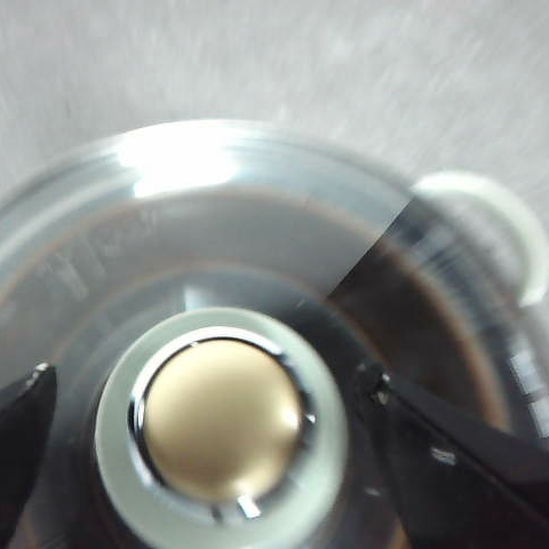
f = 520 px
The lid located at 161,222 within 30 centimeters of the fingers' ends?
Yes
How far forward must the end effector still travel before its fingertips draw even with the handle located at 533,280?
Around 9.1 centimeters
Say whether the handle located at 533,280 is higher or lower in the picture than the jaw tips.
Higher
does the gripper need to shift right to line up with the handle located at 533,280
Yes
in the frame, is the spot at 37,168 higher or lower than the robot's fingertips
Higher
